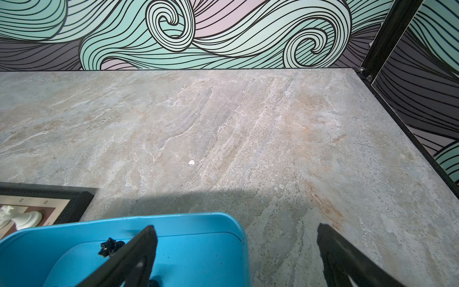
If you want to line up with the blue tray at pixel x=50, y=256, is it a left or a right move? Left
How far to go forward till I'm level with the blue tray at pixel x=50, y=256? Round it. Roughly 1 in
